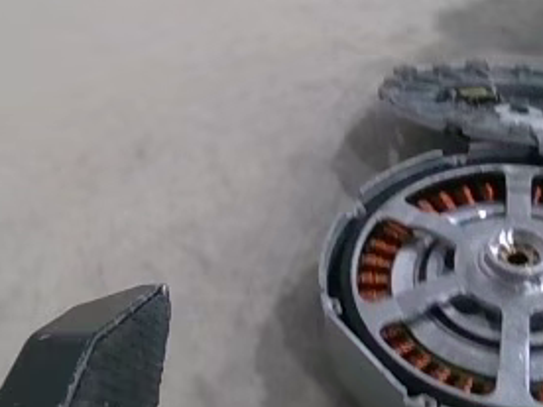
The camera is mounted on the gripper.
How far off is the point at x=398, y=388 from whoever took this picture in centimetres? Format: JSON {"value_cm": 15.9}
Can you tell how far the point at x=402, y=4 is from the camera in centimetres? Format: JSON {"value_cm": 34.7}
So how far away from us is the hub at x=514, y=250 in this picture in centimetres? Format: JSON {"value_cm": 18.3}
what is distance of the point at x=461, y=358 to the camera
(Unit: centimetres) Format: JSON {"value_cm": 16.3}
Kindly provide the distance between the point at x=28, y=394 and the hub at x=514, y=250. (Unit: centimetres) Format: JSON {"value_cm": 13.7}
